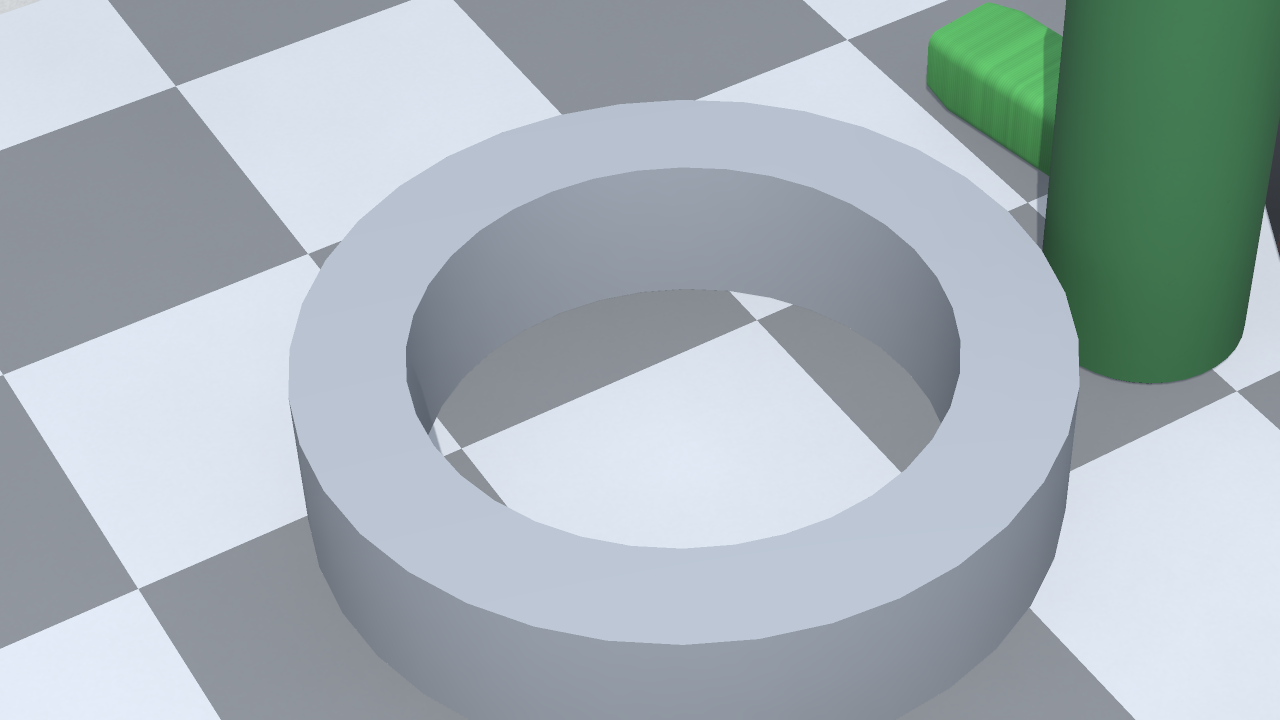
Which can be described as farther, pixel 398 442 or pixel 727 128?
pixel 727 128

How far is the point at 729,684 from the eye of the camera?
13.59 inches

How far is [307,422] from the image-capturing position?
1.212 ft

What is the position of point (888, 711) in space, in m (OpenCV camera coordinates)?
(0.032, 0.046, 0.359)

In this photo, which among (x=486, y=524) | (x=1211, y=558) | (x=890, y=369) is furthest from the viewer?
(x=890, y=369)

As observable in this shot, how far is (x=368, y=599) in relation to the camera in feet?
1.19

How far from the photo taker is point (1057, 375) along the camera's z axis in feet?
1.22

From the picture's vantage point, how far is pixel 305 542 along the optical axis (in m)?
0.39

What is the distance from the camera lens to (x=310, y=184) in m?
0.44

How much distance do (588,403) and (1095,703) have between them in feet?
0.29

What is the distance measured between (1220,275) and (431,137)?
0.436ft

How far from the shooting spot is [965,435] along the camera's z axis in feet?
1.20

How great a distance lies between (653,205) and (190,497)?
0.264ft

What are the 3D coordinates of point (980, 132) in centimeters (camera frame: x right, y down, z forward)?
(5.5, -3.7, 44.8)

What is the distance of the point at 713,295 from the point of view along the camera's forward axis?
0.42 m

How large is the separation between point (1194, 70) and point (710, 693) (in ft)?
0.34

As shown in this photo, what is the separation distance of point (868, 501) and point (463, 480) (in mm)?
53

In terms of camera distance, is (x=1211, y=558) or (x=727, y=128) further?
(x=727, y=128)

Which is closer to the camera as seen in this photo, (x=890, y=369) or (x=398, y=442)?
(x=398, y=442)

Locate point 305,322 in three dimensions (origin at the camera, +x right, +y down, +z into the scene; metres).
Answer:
(-0.046, -0.005, 0.384)

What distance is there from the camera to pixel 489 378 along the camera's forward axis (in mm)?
410

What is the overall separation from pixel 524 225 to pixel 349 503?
63 millimetres

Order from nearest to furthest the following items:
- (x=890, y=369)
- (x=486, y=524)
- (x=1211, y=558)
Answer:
(x=486, y=524)
(x=1211, y=558)
(x=890, y=369)
